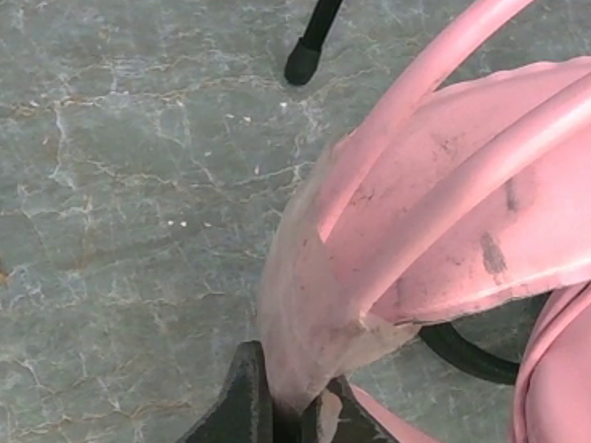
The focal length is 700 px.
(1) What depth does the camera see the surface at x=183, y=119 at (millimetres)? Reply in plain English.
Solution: The distance between the lens and the surface at x=183, y=119 is 407 millimetres.
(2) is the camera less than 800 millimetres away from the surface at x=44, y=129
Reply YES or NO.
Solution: YES
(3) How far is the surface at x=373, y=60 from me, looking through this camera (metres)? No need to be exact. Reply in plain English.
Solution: The z-distance from the camera to the surface at x=373, y=60 is 0.46 metres.
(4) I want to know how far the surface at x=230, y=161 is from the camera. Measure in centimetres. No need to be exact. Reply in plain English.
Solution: The surface at x=230, y=161 has a depth from the camera of 41 centimetres.
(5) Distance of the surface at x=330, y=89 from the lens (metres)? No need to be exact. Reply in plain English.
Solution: The estimated depth of the surface at x=330, y=89 from the camera is 0.45 metres.
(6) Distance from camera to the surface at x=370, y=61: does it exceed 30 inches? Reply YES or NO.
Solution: NO
